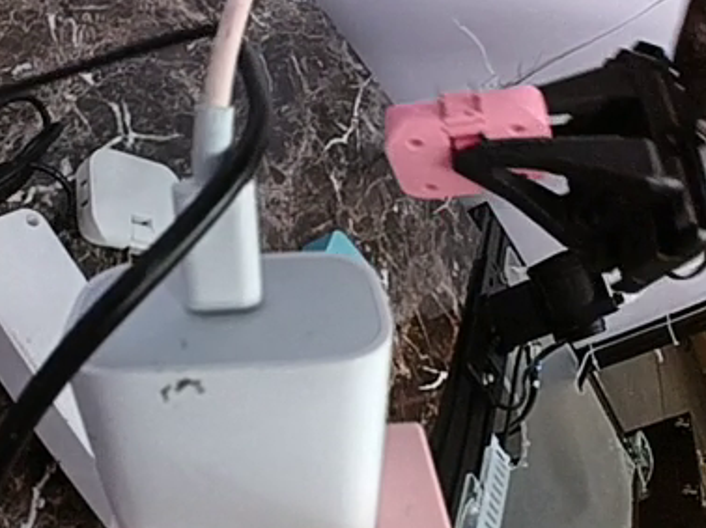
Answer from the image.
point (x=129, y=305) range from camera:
7.5 cm
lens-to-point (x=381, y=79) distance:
79.4 cm
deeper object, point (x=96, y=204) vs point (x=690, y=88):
Point (x=96, y=204)
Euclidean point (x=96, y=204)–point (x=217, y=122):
25.9 cm
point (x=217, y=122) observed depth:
8.0 cm
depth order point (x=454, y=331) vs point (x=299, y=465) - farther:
Point (x=454, y=331)
